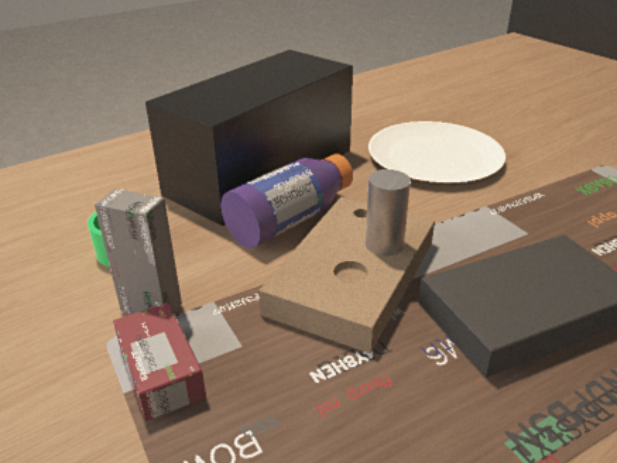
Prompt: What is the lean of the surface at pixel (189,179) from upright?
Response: 0°.

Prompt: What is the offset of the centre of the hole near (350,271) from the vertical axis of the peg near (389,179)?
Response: 4.0 cm.

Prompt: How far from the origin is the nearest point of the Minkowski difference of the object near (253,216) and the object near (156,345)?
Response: 9.1 cm.

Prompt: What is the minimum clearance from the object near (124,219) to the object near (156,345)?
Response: 0.6 cm.

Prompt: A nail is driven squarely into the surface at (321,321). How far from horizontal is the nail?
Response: 0°.

